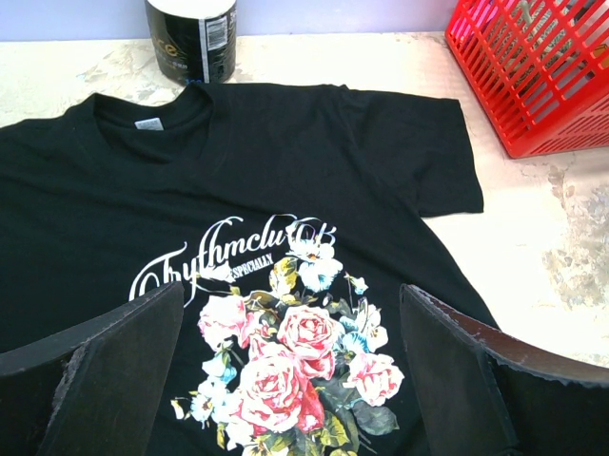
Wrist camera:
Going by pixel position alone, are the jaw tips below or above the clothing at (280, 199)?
below
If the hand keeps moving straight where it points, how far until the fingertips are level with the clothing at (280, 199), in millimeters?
226
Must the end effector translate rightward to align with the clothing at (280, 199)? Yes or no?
no
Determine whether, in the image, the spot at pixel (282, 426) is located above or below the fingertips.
below
